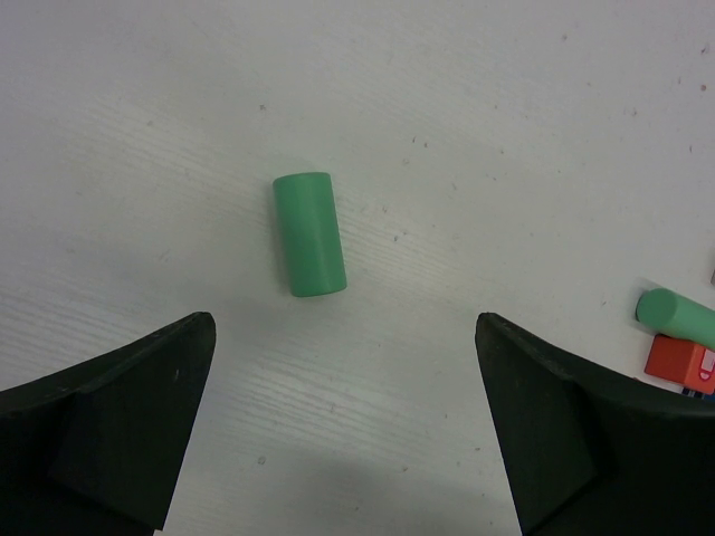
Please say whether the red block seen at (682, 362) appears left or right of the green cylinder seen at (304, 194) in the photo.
Right
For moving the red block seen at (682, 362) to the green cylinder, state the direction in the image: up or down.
Up
